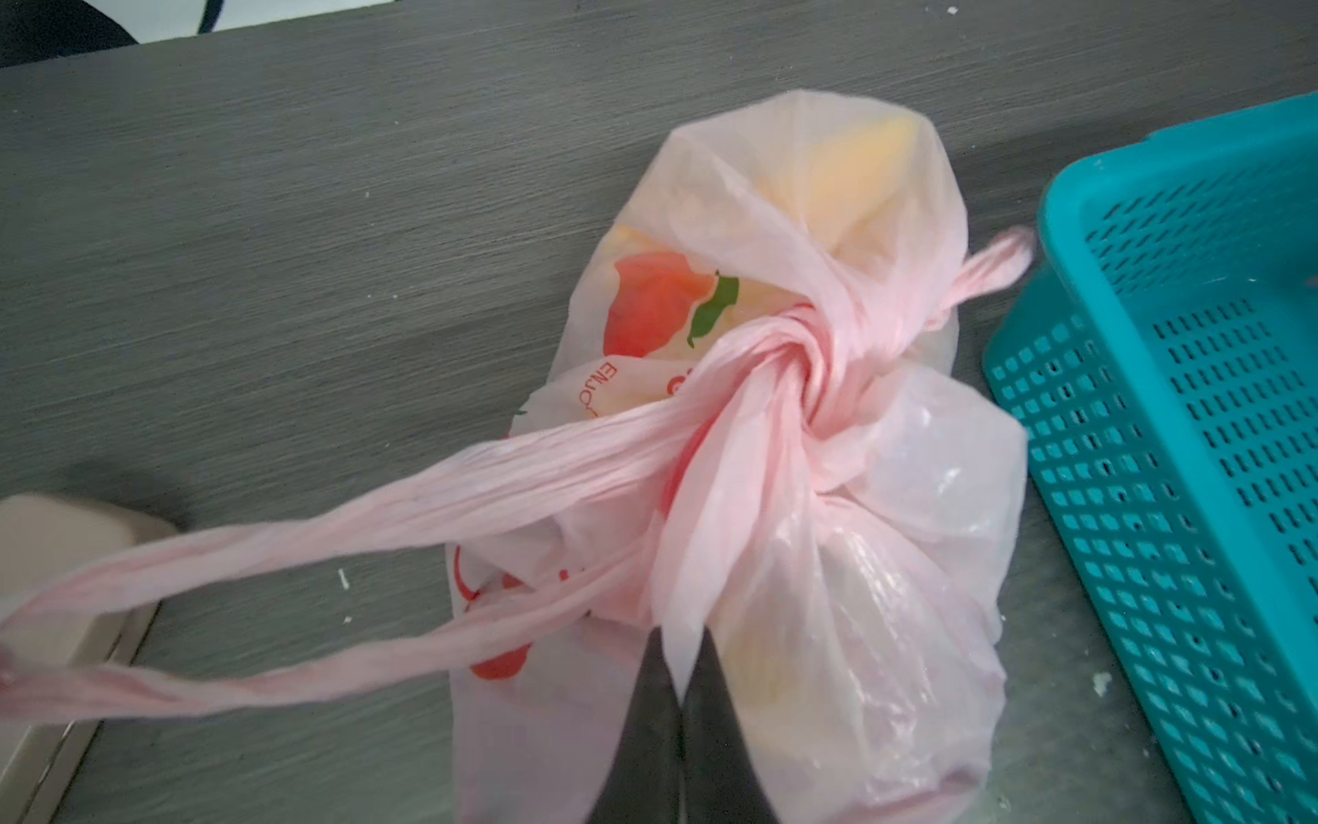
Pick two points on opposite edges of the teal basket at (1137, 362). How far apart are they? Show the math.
Physical size ≈ 23.9 cm
Edges: (1151, 136), (1151, 722)
Apparent size = 722 - 136 = 586 px
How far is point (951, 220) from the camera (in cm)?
12.7
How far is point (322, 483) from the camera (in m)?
0.24
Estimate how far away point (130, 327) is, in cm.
26.2
